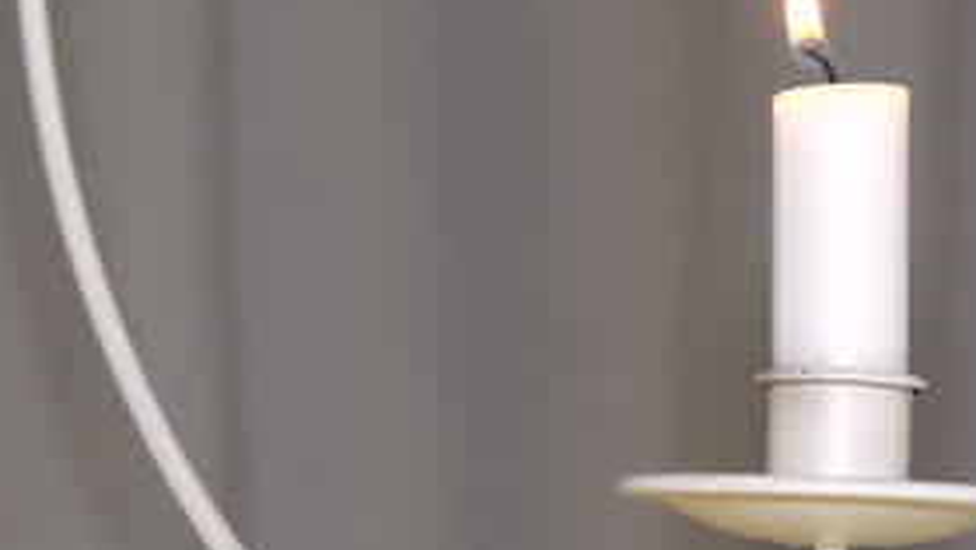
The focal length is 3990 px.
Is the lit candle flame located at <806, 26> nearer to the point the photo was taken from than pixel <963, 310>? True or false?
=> True
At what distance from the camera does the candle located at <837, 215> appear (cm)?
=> 65.4 centimetres.
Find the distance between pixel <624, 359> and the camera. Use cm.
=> Estimated at 87.6 centimetres.
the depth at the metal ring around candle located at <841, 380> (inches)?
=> Somewhere near 25.2 inches.
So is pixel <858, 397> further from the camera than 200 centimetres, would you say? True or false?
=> False
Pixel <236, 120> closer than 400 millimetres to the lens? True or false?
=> False
